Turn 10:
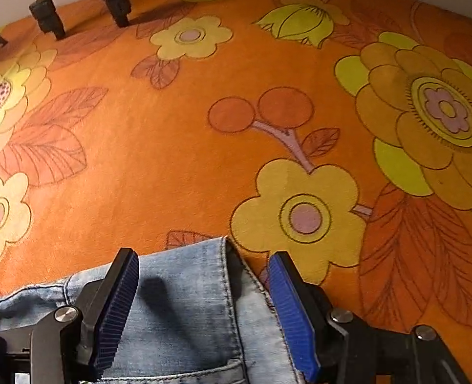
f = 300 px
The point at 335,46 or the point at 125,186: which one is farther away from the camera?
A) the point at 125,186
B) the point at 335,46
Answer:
B
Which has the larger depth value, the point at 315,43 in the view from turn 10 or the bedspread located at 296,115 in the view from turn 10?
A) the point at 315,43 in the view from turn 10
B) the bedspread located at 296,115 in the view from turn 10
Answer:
A
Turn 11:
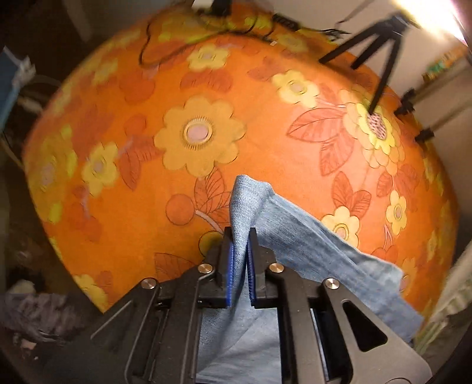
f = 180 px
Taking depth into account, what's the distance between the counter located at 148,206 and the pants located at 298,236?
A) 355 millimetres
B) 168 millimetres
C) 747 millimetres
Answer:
B
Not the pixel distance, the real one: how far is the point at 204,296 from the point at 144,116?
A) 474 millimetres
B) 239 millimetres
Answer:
B
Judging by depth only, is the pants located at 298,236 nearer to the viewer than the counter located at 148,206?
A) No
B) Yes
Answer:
B
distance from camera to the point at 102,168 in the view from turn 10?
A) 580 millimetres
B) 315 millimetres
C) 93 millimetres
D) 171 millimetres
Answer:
D
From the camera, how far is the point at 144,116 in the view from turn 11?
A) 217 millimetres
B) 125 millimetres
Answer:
A
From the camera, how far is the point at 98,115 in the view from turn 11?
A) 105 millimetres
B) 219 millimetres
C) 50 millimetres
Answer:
B
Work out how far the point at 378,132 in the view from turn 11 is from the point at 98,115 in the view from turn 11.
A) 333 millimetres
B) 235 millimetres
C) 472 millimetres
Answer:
C
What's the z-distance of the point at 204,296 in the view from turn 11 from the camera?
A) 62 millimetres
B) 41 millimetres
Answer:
A
